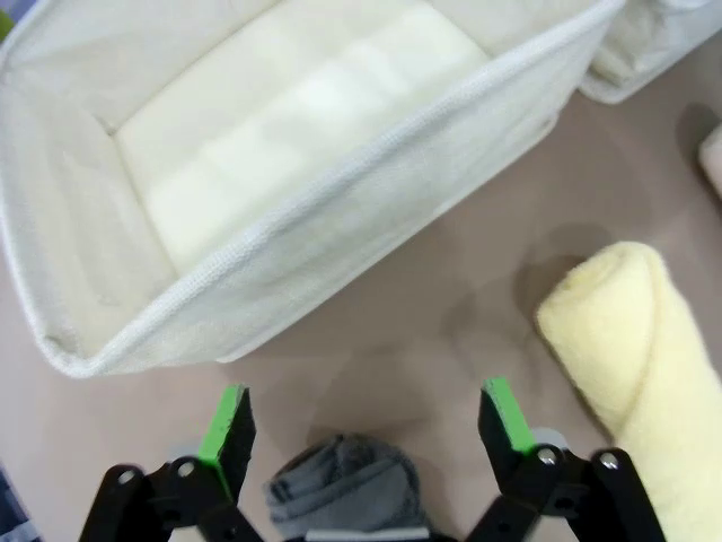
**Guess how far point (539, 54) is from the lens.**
10.9 centimetres

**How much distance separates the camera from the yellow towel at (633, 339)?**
15.9 centimetres

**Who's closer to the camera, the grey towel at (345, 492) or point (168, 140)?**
The grey towel at (345, 492)

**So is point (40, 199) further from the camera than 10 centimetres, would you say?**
Yep

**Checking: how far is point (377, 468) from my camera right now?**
18.3 centimetres

